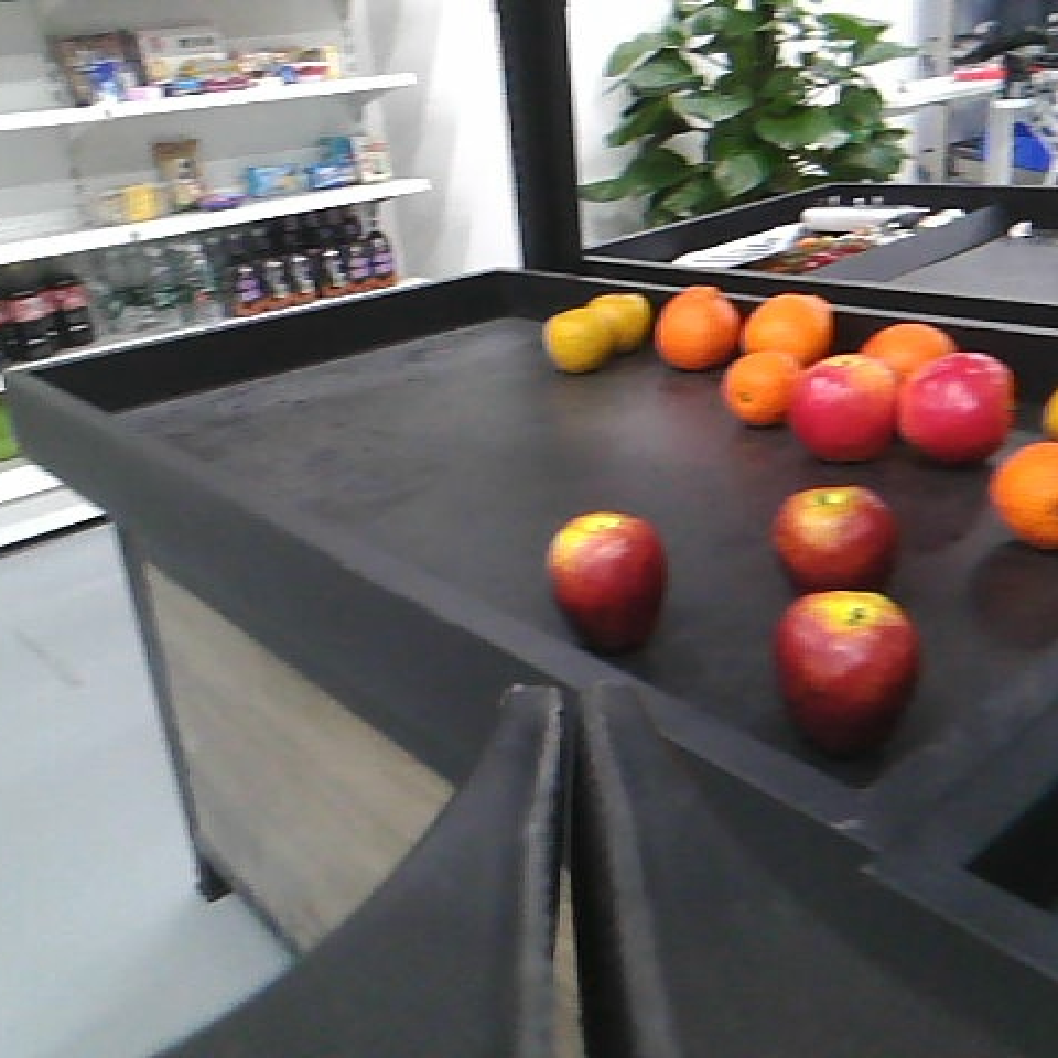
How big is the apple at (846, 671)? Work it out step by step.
Physical size ≈ 8.4 cm
Opposite edges: (846, 591), (846, 754)
Size in pixels = 754 − 591 = 163 px
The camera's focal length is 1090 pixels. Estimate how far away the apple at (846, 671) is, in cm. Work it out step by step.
Distance from the camera = focal length × physical size ÷ size in pixels = 1090 × 8.4 ÷ 163 = 56.2 cm
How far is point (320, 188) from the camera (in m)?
3.381
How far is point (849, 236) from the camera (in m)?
1.794
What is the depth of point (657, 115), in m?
3.181
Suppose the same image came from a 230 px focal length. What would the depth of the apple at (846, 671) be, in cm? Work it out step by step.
Distance from the camera = focal length × physical size ÷ size in pixels = 230 × 8.4 ÷ 163 = 11.9 cm
